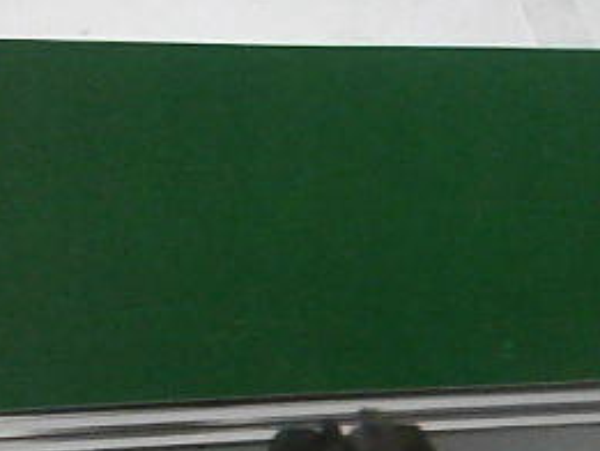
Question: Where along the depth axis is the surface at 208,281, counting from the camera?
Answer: About 13.3 inches

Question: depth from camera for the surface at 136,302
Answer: About 13.0 inches

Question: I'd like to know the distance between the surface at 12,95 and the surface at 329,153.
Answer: About 4.2 inches

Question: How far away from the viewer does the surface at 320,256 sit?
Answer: About 13.8 inches

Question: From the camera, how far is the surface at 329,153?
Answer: About 15.0 inches

